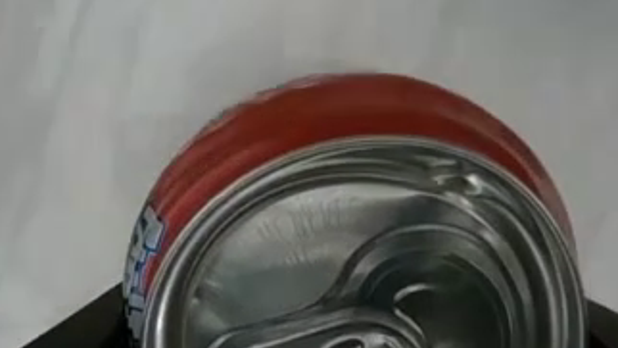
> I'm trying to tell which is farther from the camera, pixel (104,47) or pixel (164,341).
pixel (104,47)
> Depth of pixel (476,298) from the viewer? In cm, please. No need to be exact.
8
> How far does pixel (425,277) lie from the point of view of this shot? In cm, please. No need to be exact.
8
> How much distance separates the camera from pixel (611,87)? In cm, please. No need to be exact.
25
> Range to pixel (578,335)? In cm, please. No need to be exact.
8
